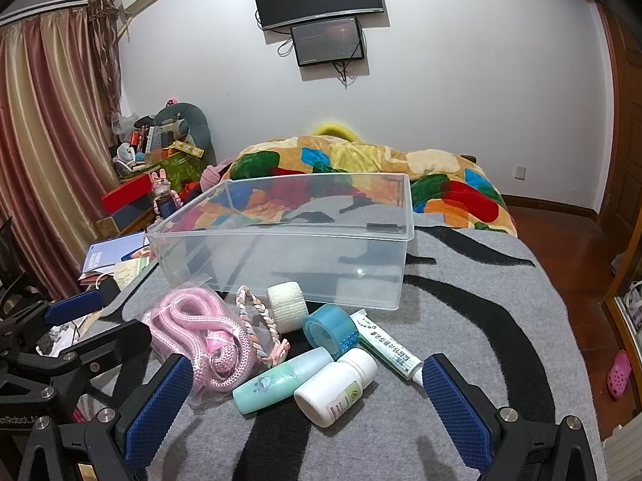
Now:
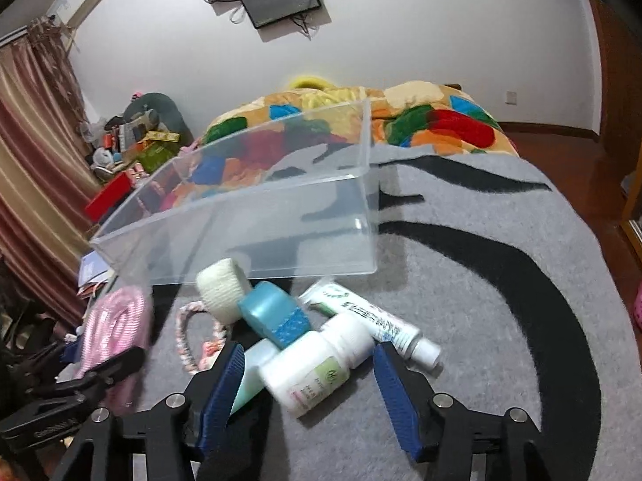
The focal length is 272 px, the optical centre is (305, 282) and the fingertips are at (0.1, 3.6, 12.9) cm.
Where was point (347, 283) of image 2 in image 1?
[374, 315]
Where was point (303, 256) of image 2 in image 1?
[340, 289]
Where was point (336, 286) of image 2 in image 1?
[367, 319]
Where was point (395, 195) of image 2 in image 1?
[414, 256]
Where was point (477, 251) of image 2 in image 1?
[470, 305]
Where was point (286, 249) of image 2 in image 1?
[326, 281]
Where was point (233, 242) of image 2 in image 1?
[277, 268]
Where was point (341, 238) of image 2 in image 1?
[373, 281]
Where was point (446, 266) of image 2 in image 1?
[447, 313]
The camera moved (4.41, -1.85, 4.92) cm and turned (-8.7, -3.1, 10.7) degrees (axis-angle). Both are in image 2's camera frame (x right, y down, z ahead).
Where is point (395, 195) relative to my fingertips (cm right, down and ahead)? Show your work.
In image 1: (414, 256)
Lens distortion: small
Corrected for the turn = (414, 256) rotated by (8.7, 3.1, -10.7) degrees = (424, 190)
Disparity in x = 424 - 395 = 29 px
Pixels from centre = 424 - 305 = 119 px
Depth = (focal length * move right - pixels from centre * move ahead) / disparity = (272 * 4.41 - 119 * 4.92) / 29 = (1199.52 - 585.48) / 29 = 614.04 / 29 = 21.2 cm
Right of the camera ~ 7.6 cm
Down from the camera ~ -7.3 cm
Offset = (right, down, depth) - fingertips = (7.6, -7.3, 21.2) - (0.1, 3.6, 12.9) = (7.5, -10.9, 8.3) cm
Between the fingers? no
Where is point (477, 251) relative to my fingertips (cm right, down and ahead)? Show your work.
In image 1: (470, 305)
Lens distortion: too large to triangulate
Depth by eye ~ 14.2 cm
Right of the camera ~ 10.6 cm
Down from the camera ~ -1.9 cm
Offset = (right, down, depth) - fingertips = (10.6, -1.9, 14.2) - (0.1, 3.6, 12.9) = (10.5, -5.5, 1.3) cm
Between the fingers? no
